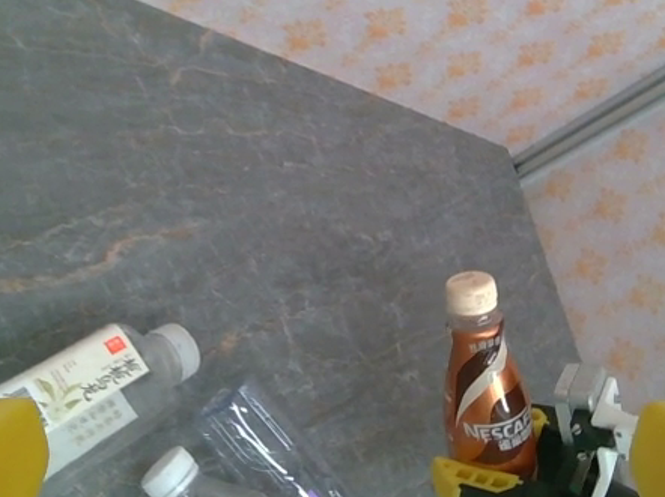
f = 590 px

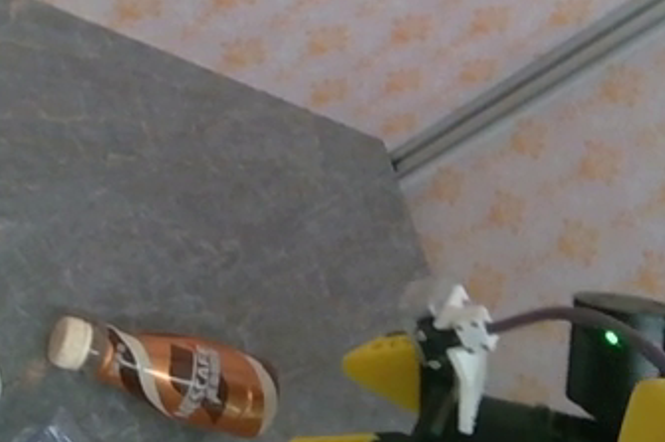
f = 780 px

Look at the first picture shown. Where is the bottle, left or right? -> right
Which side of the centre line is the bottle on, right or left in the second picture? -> left
